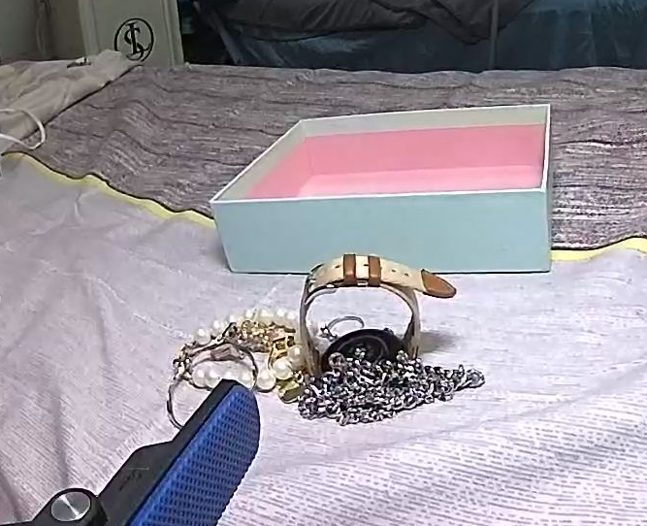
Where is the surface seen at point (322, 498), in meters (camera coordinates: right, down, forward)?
(-0.004, 0.083, 0.202)

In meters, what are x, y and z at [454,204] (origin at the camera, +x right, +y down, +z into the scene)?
(0.067, -0.030, 0.299)

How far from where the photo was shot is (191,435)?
99mm

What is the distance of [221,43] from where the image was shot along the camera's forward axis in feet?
6.401

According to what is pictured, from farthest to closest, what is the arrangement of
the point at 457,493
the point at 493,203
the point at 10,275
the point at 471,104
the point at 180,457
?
the point at 471,104 > the point at 10,275 > the point at 493,203 > the point at 457,493 > the point at 180,457

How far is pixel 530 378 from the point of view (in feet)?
0.778

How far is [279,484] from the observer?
0.696 feet

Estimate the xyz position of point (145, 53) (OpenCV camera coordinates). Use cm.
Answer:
(-57.3, -60.1, 168.2)

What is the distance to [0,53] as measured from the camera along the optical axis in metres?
1.844

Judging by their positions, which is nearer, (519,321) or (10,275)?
(519,321)

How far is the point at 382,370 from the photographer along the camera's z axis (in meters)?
0.252

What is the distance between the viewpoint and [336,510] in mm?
198

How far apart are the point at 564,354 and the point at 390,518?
11.1 cm

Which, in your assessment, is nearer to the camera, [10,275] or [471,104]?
[10,275]

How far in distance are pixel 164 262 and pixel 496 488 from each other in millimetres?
279

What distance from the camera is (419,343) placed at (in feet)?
0.893

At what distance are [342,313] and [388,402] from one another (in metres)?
0.079

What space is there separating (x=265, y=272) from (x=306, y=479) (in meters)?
0.176

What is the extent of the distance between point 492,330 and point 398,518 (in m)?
0.114

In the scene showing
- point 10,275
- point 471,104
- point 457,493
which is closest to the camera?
point 457,493

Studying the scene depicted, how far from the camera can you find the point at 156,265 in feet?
1.283

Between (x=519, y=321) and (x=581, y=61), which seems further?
(x=581, y=61)

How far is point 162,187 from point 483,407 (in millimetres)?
366
